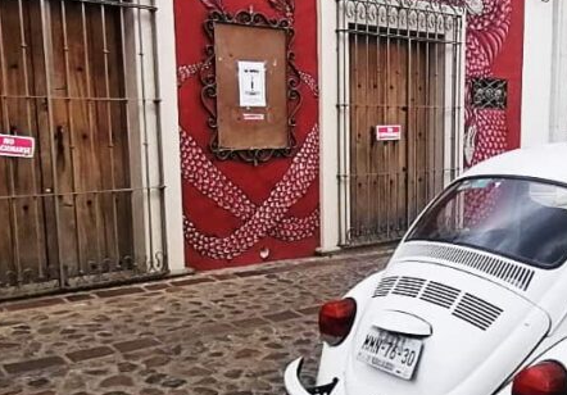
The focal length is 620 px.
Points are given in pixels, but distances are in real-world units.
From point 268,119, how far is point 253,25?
0.97 meters

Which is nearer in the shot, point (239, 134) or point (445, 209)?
point (445, 209)

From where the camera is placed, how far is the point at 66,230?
6.11 meters

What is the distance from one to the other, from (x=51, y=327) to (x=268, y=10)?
3440 millimetres

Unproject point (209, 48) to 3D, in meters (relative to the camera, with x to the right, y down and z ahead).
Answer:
(-0.67, -1.46, 6.19)

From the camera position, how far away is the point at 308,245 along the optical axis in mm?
7096

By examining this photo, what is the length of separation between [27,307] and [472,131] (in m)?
5.32

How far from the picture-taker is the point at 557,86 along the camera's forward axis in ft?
28.0

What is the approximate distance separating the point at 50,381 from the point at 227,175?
2.73 meters

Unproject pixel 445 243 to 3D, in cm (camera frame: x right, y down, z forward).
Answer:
(80, 22, 297)

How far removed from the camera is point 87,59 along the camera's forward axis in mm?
5999

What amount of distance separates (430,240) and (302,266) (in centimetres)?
376

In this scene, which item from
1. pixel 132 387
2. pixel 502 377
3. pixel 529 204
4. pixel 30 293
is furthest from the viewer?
pixel 30 293

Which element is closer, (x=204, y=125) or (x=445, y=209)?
(x=445, y=209)

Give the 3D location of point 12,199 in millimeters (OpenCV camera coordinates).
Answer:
(-2191, -12, 5841)

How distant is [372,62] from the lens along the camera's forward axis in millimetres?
7190

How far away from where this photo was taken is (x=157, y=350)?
15.3ft

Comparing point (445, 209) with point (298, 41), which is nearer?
point (445, 209)

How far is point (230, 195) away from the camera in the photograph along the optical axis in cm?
653

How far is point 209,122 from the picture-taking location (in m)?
6.31

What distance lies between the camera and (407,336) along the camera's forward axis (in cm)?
254

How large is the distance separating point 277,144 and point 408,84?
1.98m

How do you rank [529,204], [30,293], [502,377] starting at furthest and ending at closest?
[30,293] > [529,204] > [502,377]
